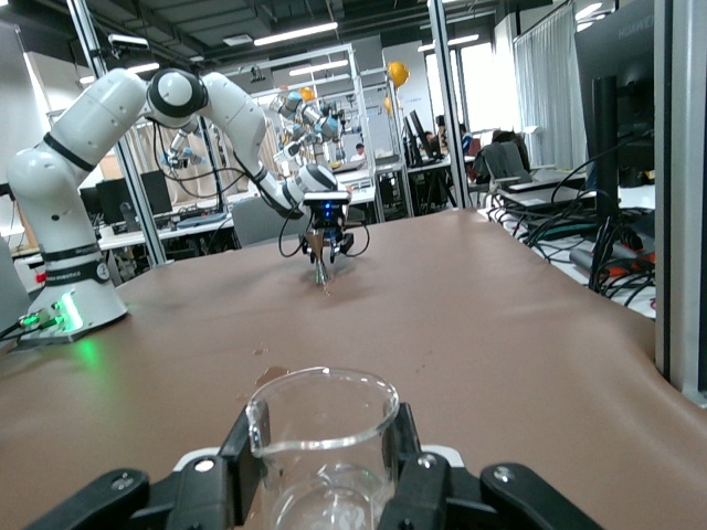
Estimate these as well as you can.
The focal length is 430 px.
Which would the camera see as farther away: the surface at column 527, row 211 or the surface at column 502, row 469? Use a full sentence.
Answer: Comparing the surface at column 502, row 469 and the surface at column 527, row 211, the more distant object is the surface at column 527, row 211.
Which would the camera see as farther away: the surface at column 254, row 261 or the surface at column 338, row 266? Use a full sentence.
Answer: Comparing the surface at column 338, row 266 and the surface at column 254, row 261, the more distant object is the surface at column 254, row 261.
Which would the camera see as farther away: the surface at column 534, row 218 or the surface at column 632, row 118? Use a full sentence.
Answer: Comparing the surface at column 632, row 118 and the surface at column 534, row 218, the more distant object is the surface at column 534, row 218.
